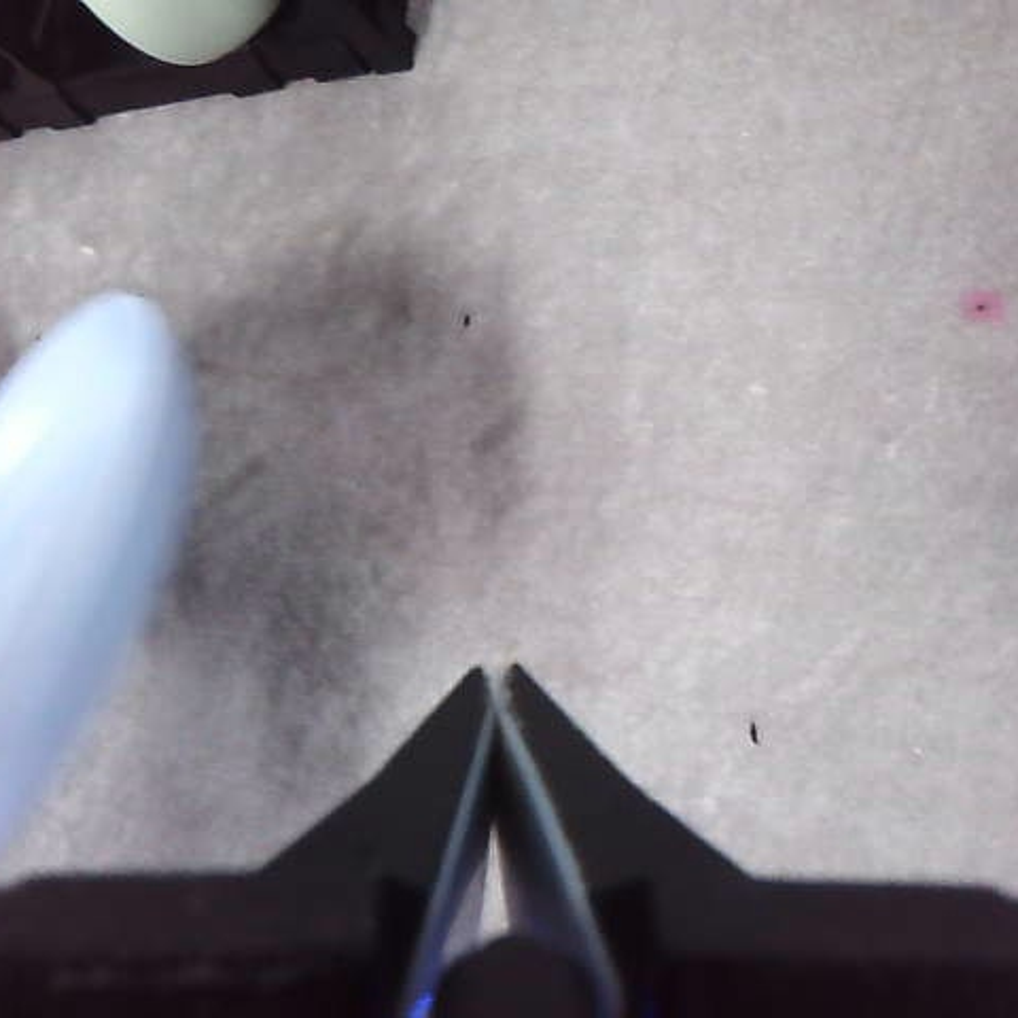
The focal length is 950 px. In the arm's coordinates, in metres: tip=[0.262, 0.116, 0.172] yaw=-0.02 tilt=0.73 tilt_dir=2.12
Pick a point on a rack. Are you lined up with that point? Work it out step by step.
Rack: at (20, 73)
Where the gripper would land if lowered vertically: (736, 710)
Error right in the picture ≈ -0.283 m
Error up in the picture ≈ 0.263 m
Picture right, in the arm's axes = (cos(yaw), sin(yaw)) = (cos(-0.02), sin(-0.02)) = (1.000, -0.020)
Picture up, in the arm's axes = (-sin(yaw), cos(yaw)) = (0.020, 1.000)
Move = error right × picture right + error up × picture up = -0.283 × (1.000, -0.020) + 0.263 × (0.020, 1.000) = (-0.278, 0.269) m
Goal = tip + move = (0.262, 0.116) + (-0.278, 0.269) = (-0.016, 0.385) m
Distance to move = √((-0.278)² + 0.269²) = 0.387 m
Lined up (within 0.02 m)? 0.387 ≥ 0.02, so no
